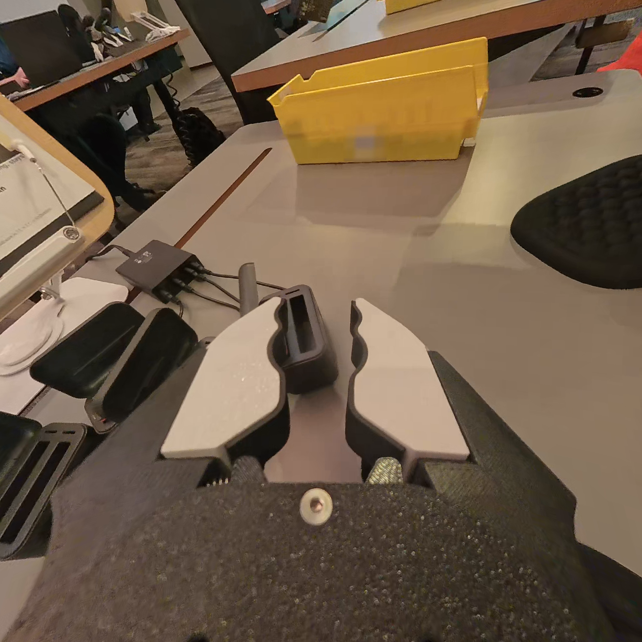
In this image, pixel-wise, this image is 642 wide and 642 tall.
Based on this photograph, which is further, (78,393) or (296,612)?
(78,393)

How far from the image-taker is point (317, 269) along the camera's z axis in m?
0.311

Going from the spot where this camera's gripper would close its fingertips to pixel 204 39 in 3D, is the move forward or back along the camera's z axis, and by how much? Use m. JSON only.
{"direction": "forward", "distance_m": 0.779}

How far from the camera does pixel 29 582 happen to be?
18.7 cm

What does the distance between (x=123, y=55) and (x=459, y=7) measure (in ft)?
5.588

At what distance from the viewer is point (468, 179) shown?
345 mm

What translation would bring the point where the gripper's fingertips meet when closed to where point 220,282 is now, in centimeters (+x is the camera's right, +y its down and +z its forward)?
(-12.5, -4.0, 19.5)

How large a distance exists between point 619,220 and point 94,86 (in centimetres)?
203.2

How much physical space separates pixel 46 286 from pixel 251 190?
12.59 inches

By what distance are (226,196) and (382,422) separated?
514 millimetres

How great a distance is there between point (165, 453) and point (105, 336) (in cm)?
20.5

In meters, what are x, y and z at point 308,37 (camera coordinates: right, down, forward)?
(-0.032, -0.742, 0.705)

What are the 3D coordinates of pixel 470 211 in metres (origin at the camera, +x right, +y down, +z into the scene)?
(0.172, -0.126, 0.309)

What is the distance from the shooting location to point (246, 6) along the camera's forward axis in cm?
105.4

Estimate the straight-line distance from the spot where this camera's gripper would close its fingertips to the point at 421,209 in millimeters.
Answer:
259

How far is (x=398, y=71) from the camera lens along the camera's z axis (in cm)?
39.8

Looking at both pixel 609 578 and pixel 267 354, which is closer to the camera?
pixel 267 354

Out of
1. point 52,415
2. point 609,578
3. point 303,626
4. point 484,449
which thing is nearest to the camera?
point 303,626

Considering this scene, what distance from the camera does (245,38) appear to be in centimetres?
104.2

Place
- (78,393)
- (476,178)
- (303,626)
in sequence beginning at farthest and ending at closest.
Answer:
1. (476,178)
2. (78,393)
3. (303,626)

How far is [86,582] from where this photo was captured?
0.132 ft

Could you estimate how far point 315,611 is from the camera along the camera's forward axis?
3.8 centimetres

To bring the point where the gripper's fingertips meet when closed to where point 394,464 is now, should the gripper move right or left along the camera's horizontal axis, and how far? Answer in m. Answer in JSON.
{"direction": "right", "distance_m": 0.017}

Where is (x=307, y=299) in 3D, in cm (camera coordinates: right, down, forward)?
(-1.1, -1.7, 21.8)

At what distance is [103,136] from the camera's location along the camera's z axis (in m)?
1.785

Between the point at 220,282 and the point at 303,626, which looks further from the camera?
the point at 220,282

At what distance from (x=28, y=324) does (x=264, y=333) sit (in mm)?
458
